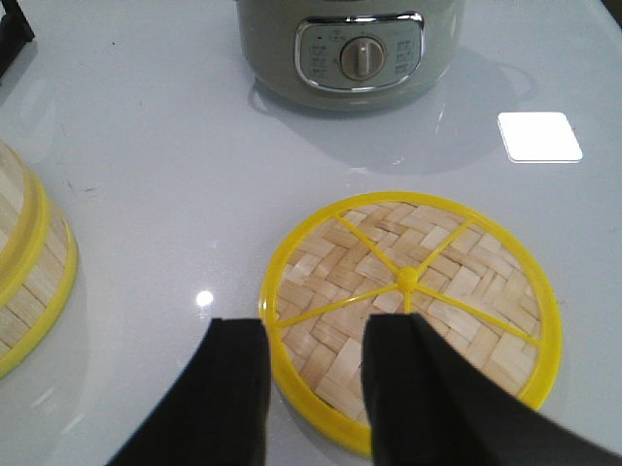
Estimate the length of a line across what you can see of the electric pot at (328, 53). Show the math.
Physical span ~ 21.8 cm
Edge pixels: (245, 54), (453, 54)
Span in the image = 453 - 245 = 208 px
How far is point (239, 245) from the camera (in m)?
0.419
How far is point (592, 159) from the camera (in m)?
0.470
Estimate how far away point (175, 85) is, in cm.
56.9
